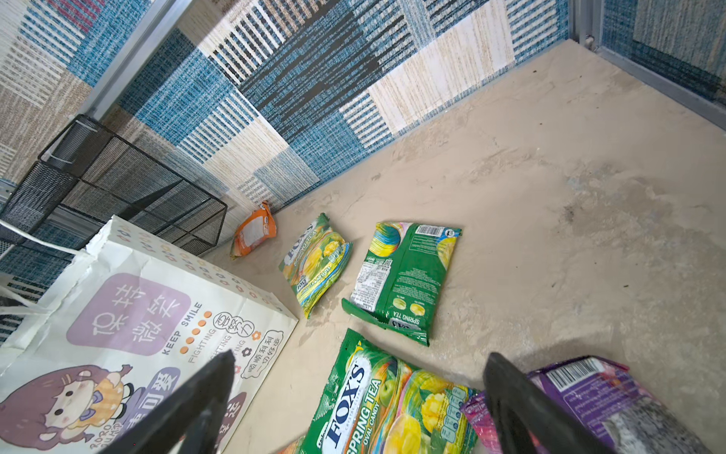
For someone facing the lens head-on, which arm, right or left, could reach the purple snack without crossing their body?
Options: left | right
left
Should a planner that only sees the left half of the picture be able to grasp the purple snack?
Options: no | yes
no
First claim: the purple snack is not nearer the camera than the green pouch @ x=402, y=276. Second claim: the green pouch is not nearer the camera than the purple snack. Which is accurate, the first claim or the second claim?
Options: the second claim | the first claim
the second claim
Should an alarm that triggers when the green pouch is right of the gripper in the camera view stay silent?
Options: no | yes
no
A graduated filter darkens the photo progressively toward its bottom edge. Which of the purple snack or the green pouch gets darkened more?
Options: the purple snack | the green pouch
the purple snack
